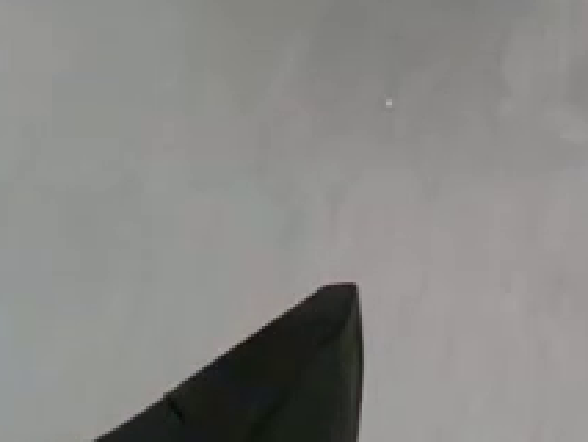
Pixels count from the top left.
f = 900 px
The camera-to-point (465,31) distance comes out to 0.33 m.
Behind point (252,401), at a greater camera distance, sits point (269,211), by 0.22 m.
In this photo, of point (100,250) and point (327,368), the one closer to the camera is point (327,368).
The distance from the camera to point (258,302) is 0.28 m.
